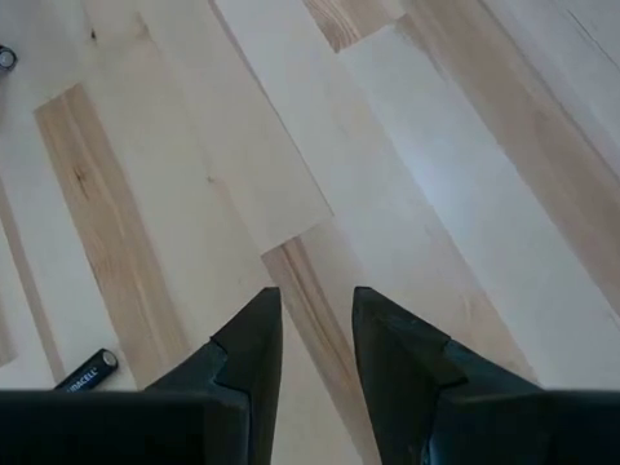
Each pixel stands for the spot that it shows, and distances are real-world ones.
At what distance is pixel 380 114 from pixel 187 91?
4.36 inches

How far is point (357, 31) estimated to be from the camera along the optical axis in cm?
23.6

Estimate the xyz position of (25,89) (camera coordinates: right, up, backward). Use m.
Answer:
(-0.183, 0.092, -0.255)

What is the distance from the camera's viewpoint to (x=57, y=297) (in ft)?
0.74

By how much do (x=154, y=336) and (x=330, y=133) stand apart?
142mm

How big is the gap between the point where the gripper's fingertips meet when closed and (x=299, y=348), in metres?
0.10

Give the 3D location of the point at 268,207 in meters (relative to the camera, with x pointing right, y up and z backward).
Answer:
(-0.023, 0.013, -0.223)

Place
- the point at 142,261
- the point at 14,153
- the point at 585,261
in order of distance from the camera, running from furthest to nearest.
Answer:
1. the point at 14,153
2. the point at 142,261
3. the point at 585,261

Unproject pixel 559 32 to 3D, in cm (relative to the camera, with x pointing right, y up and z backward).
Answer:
(12.5, 10.0, -22.3)

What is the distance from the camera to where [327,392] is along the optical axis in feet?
0.66

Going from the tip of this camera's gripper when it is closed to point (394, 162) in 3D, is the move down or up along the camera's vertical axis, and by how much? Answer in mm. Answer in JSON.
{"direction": "up", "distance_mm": 56}

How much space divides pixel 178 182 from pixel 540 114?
7.42 inches

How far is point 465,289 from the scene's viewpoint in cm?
20.4

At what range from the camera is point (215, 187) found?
8.97 inches

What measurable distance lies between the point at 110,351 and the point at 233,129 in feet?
0.45

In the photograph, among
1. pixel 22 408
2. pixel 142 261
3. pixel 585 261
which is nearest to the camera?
pixel 22 408

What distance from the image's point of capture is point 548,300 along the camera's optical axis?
20.0cm

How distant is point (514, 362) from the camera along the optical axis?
0.20 metres

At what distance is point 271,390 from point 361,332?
0.02m

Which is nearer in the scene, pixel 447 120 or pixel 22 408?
pixel 22 408

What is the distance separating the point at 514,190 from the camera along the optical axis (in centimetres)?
21.1

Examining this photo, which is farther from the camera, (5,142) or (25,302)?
(5,142)

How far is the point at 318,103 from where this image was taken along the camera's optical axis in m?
0.23

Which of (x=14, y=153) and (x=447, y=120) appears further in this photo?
(x=14, y=153)

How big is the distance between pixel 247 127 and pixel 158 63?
0.07 metres

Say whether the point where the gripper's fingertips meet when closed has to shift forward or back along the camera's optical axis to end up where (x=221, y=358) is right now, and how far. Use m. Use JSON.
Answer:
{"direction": "back", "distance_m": 0.041}

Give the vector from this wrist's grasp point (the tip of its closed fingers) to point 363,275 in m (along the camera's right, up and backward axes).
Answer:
(0.025, -0.002, -0.101)
